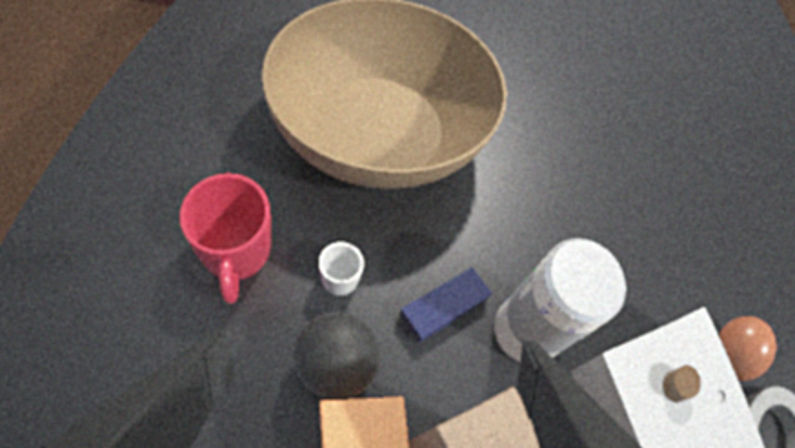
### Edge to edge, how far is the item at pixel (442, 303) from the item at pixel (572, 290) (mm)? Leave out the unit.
14

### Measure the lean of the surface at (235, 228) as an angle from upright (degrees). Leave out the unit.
90

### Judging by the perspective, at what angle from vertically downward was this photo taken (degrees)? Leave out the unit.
30

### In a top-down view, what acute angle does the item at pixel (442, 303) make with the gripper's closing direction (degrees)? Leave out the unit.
35

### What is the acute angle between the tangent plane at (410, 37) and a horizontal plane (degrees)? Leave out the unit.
62

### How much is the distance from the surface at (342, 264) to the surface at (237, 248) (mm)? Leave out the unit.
102

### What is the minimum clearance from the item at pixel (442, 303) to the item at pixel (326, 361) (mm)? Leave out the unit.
38

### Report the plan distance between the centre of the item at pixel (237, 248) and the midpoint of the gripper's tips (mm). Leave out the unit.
194

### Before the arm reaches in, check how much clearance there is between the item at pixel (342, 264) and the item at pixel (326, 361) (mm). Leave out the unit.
28

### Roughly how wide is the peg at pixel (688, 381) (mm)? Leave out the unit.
29

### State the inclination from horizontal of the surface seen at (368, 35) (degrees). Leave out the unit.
59

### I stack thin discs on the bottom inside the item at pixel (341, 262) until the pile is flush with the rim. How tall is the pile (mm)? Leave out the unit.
28

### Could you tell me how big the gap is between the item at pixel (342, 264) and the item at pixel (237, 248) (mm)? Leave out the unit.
47

